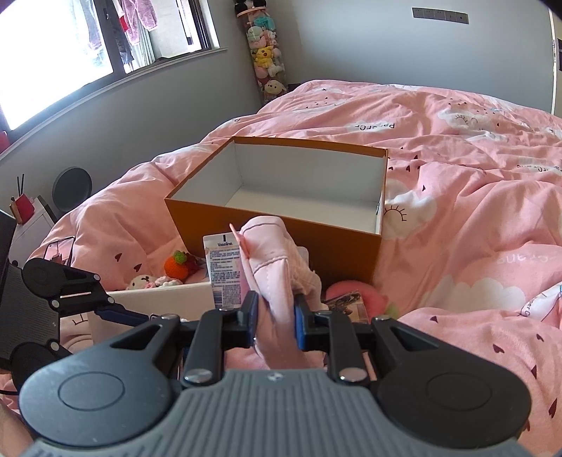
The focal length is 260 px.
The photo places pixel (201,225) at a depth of 0.364 metres.
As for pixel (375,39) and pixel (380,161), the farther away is pixel (375,39).
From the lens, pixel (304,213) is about 0.477 metres away.
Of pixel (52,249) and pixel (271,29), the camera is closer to pixel (52,249).
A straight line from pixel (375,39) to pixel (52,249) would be 2.288 metres long.
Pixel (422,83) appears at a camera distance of 1.571 metres.
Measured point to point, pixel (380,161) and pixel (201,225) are 0.310 metres apart.
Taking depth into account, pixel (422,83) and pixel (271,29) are 1.334 metres apart.
